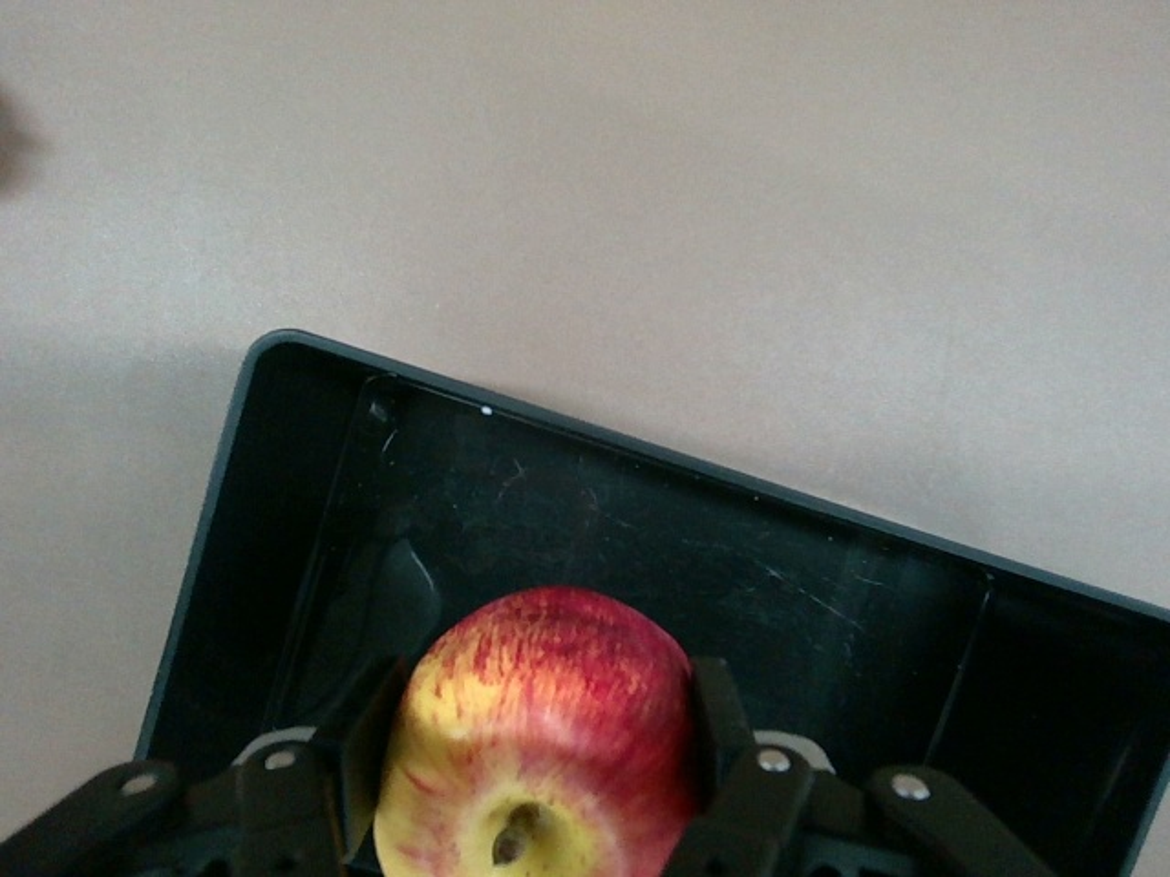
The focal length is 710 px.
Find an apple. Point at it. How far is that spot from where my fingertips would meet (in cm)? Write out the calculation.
Where the fingertips would meet: at (546, 714), depth ≈ 16.4 cm
Apple: at (536, 737), depth ≈ 12.8 cm
Forward = object depth - fingertip depth = 12.8 - 16.4 = -3.6 cm
Right of the fingertips ≈ 0.1 cm
Down from the fingertips ≈ -1.0 cm
Straight-line distance = √(forward² + right² + down²) = √((-3.6)² + 0.1² + (-1.0)²) = 3.7 cm
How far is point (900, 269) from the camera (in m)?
0.311
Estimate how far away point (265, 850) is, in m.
0.085
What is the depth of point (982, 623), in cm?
32.6
